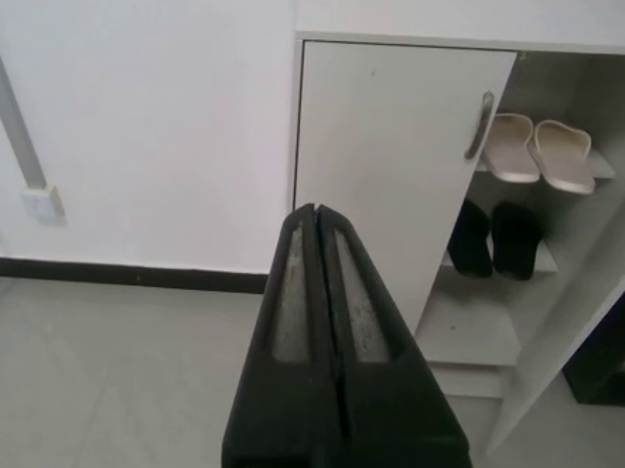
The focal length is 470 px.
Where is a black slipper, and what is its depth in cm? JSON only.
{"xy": [516, 229], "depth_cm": 89.6}
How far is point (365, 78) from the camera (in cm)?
55.0
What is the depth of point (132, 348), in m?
1.110
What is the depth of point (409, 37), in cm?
51.5
